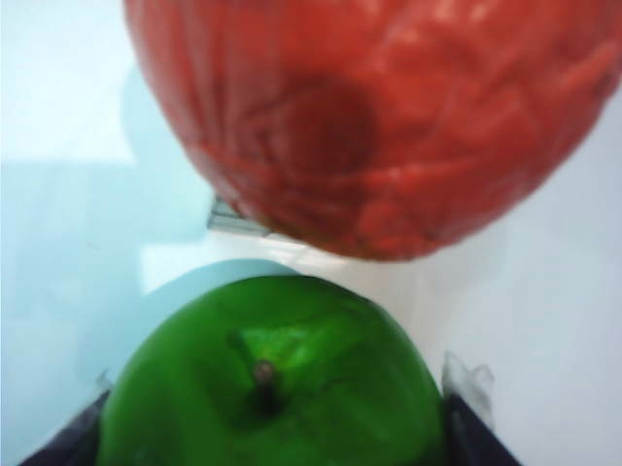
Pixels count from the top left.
Depth to the surface at (52, 416), please. Answer in centimetres. Return JSON.
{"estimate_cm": 13.3}
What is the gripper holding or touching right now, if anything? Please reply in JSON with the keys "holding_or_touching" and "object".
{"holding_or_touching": true, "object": "green apple-like fruit"}
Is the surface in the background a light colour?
Yes, the background surface is pale white and light blue.
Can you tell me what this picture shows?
A close-up, blurry view of a shiny green apple-like fruit at the bottom and a large wrinkled red rounded object above it, over a pale surface.
